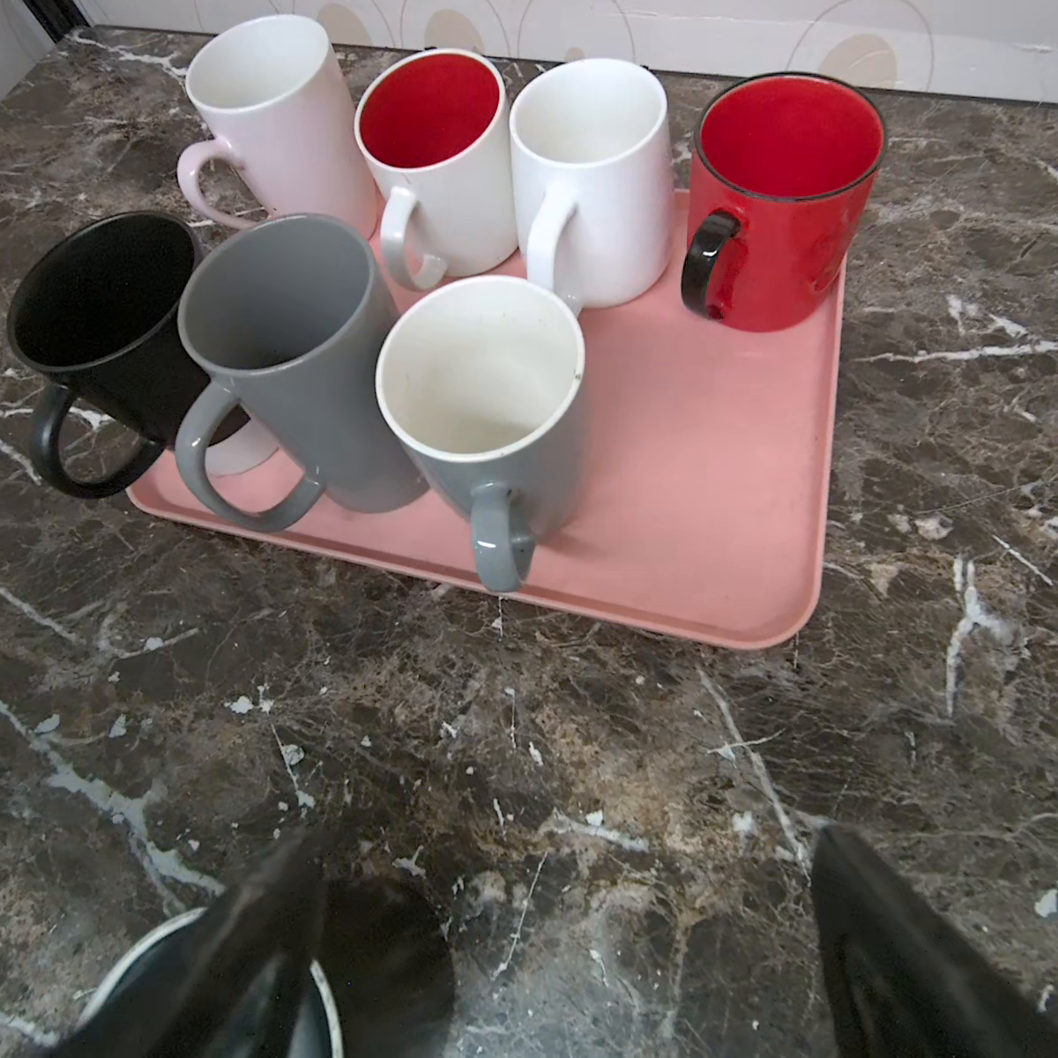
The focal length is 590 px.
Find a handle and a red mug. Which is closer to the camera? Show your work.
Handle: at (216, 402), depth ≈ 23.0 cm
Red mug: at (786, 134), depth ≈ 31.0 cm
Compare the depths: 23.0 < 31.0
Closer: handle
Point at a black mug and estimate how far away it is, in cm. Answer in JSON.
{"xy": [93, 314], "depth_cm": 29.6}
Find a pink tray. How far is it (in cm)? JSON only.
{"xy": [686, 553], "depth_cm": 29.1}
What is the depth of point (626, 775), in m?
0.257
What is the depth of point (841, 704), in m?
0.259
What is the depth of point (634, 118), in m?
0.314
